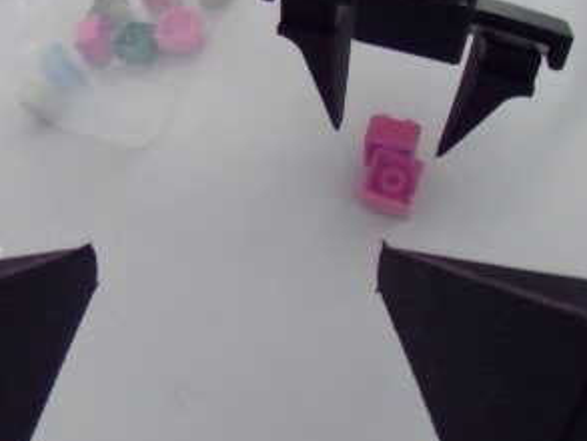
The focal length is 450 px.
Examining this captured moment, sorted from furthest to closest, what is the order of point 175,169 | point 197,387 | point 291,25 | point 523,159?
point 175,169, point 523,159, point 197,387, point 291,25

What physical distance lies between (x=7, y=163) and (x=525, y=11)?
1.301 ft

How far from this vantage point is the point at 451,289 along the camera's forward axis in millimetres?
80

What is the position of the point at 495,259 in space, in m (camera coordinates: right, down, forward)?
(0.122, 0.027, 0.255)

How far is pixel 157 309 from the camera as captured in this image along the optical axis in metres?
0.271

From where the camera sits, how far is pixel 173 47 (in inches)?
12.85

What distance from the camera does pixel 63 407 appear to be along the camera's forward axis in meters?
0.250

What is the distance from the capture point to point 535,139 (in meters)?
0.279

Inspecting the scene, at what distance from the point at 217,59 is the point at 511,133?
0.233m

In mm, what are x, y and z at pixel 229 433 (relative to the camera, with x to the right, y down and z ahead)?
(-32, 123, 237)

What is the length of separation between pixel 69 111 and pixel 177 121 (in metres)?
0.087

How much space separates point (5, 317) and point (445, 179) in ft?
0.864

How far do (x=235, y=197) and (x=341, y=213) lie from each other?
70 mm

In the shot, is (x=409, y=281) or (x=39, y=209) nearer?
(x=409, y=281)

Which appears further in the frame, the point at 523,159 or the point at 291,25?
the point at 523,159

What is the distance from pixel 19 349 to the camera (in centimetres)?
6.6

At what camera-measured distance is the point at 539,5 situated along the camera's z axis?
323 mm

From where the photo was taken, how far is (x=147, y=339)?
26.4 cm

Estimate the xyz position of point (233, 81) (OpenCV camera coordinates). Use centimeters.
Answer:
(-4.5, -10.6, 33.2)

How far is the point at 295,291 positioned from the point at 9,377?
0.209 meters

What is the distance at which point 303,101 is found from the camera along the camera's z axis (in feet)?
1.038

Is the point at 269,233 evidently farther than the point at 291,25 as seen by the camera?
Yes

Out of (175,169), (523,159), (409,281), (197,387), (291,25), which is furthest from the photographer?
(175,169)
